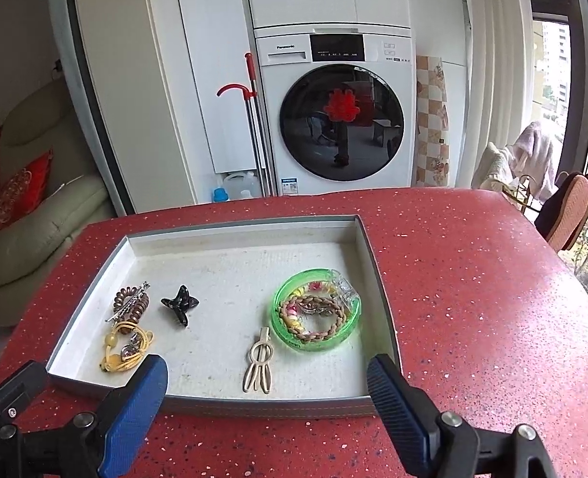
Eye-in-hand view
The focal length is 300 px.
* **distance from camera to point <312, 184>:** 127.0cm.
* **proximity winner point <217, 325> vs point <462, 127>:** Point <217, 325>.
* **distant one of point <277, 191>, point <81, 270>:** Point <277, 191>.
* **camera range to point <363, 112>:** 108.2cm.
